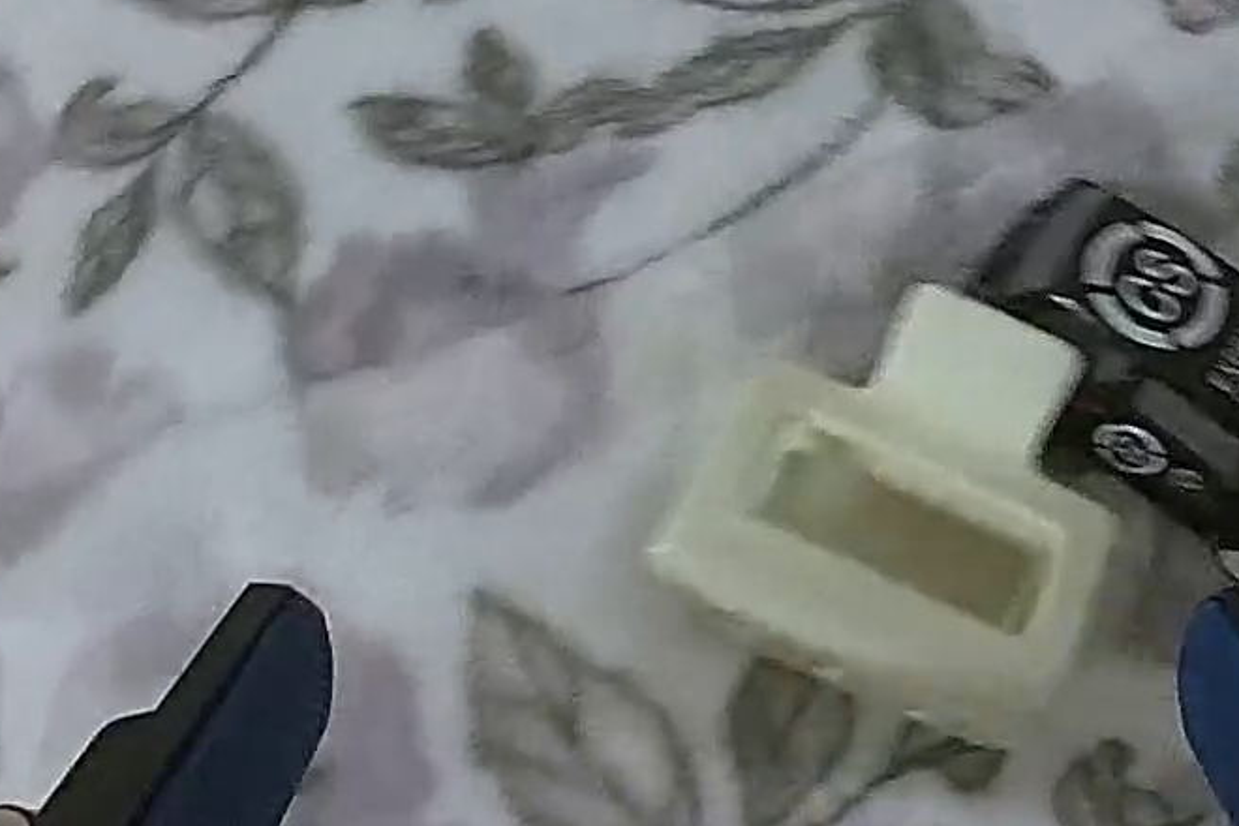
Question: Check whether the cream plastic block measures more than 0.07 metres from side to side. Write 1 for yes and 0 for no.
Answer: 0

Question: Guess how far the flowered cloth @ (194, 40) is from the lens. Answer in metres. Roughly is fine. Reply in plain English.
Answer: 0.20 metres, roughly.

